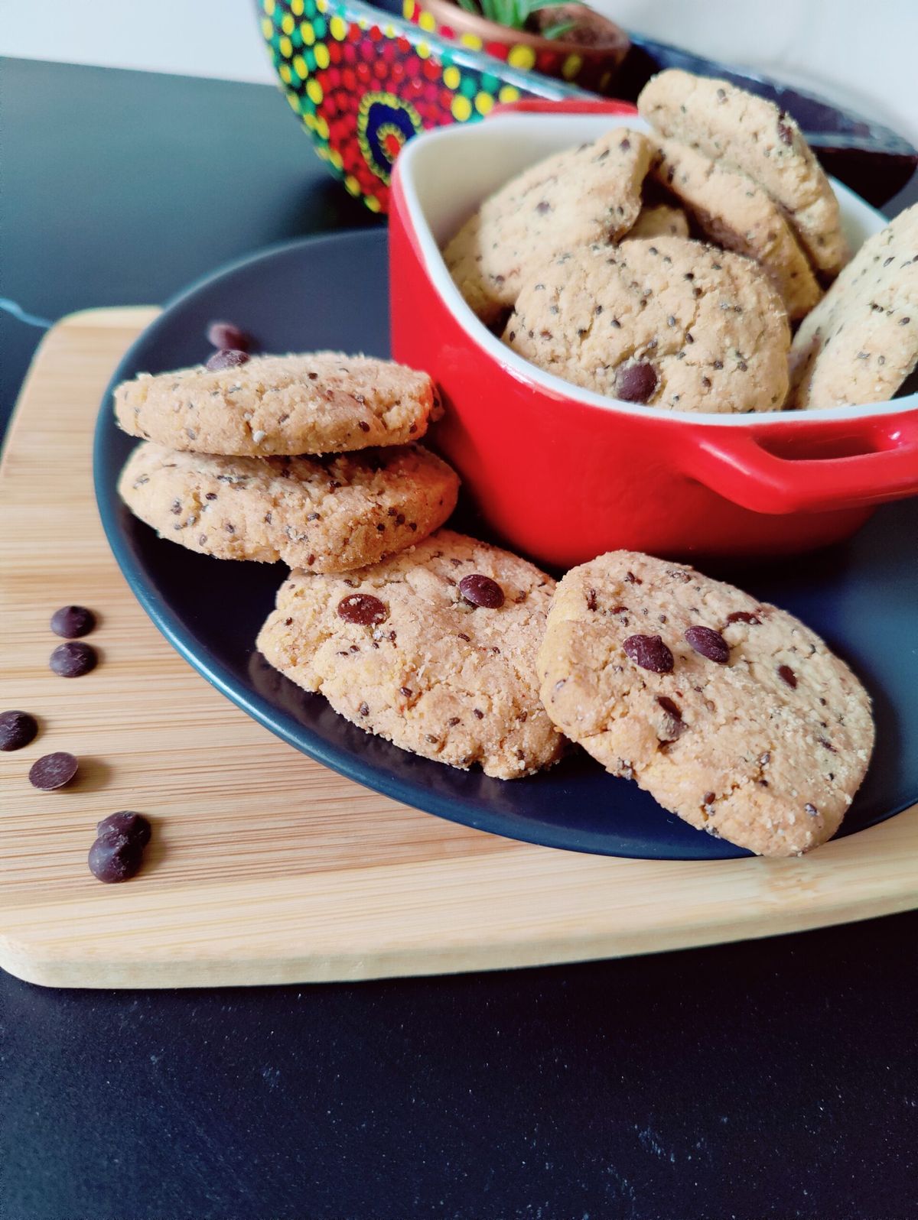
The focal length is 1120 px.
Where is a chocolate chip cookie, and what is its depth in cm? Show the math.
Position in the image: (292, 504)
Edge pixels: (121, 497), (453, 507)
Size in pixels = √((453 - 121)² + (507 - 497)²) = 332 px
Real size ≈ 6.4 cm
Depth = focal length · real size / size in pixels = 1120 · 6.4 / 332 = 21.6 cm
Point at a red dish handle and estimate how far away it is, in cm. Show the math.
Position in the image: (565, 106)
Edge pixels: (489, 112), (636, 106)
Size in pixels = √((636 - 489)² + (112 - 106)²) = 147 px
Real size ≈ 3.5 cm
Depth = focal length · real size / size in pixels = 1120 · 3.5 / 147 = 26.7 cm
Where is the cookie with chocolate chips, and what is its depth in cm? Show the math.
Position in the image: (707, 700)
Edge pixels: (555, 595), (851, 798)
Size in pixels = √((851 - 555)² + (798 - 595)²) = 359 px
Real size ≈ 6.4 cm
Depth = focal length · real size / size in pixels = 1120 · 6.4 / 359 = 20.0 cm
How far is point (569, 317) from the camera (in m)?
0.22
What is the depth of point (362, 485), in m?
0.22
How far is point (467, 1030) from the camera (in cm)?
20.7
